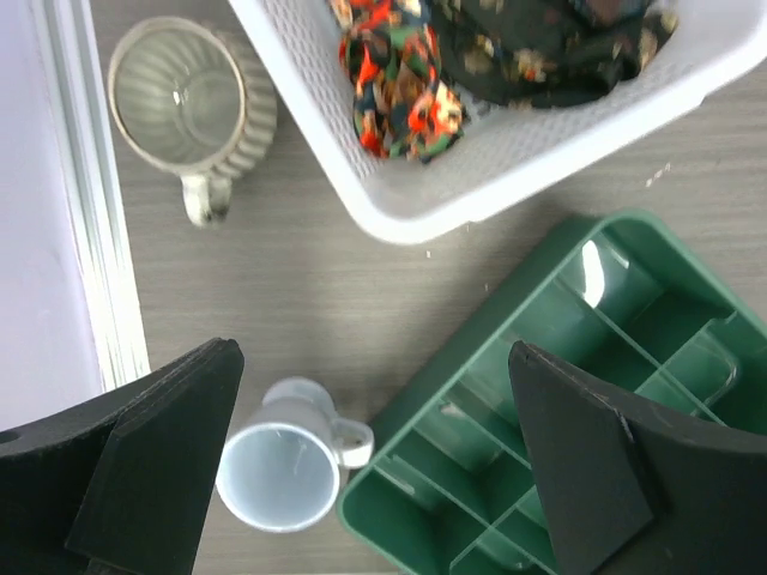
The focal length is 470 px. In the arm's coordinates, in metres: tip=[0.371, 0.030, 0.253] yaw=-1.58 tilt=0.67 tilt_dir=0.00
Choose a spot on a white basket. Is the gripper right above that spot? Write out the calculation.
White basket: pixel (512, 155)
Going straight down, the gripper lands at: (377, 251)
Offset right in the picture: about 0.082 m
Offset up in the picture: about 0.071 m
Picture right, in the arm's axes = (cos(yaw), sin(yaw)) = (cos(-1.58), sin(-1.58)) = (-0.009, -1.000)
Picture up, in the arm's axes = (-sin(yaw), cos(yaw)) = (1.000, -0.009)
Move = offset right * picture right + offset up * picture up = 0.082 * (-0.009, -1.000) + 0.071 * (1.000, -0.009) = (0.070, -0.083) m
Target = tip + move = (0.371, 0.030) + (0.070, -0.083) = (0.441, -0.053) m
Distance to move = sqrt(0.070^2 + (-0.083)^2) = 0.109 m
Lined up (within 0.02 m)? 0.109 >= 0.02, so no
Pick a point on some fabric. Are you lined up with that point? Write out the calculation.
Fabric: pixel (409, 114)
Going straight down, the gripper lands at: (377, 251)
Offset right in the picture: about 0.019 m
Offset up in the picture: about 0.094 m
Picture right, in the arm's axes = (cos(yaw), sin(yaw)) = (cos(-1.58), sin(-1.58)) = (-0.009, -1.000)
Picture up, in the arm's axes = (-sin(yaw), cos(yaw)) = (1.000, -0.009)
Move = offset right * picture right + offset up * picture up = 0.019 * (-0.009, -1.000) + 0.094 * (1.000, -0.009) = (0.094, -0.020) m
Target = tip + move = (0.371, 0.030) + (0.094, -0.020) = (0.465, 0.010) m
Distance to move = sqrt(0.094^2 + (-0.020)^2) = 0.096 m
Lined up (within 0.02 m)? 0.096 >= 0.02, so no
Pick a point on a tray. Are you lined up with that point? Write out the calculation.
Tray: pixel (614, 296)
Going straight down, the gripper lands at: (377, 251)
Offset right in the picture: about 0.196 m
Offset up in the picture: about -0.036 m
Picture right, in the arm's axes = (cos(yaw), sin(yaw)) = (cos(-1.58), sin(-1.58)) = (-0.009, -1.000)
Picture up, in the arm's axes = (-sin(yaw), cos(yaw)) = (1.000, -0.009)
Move = offset right * picture right + offset up * picture up = 0.196 * (-0.009, -1.000) + (-0.036) * (1.000, -0.009) = (-0.038, -0.196) m
Target = tip + move = (0.371, 0.030) + (-0.038, -0.196) = (0.333, -0.166) m
Distance to move = sqrt((-0.038)^2 + (-0.196)^2) = 0.200 m
Lined up (within 0.02 m)? 0.200 >= 0.02, so no
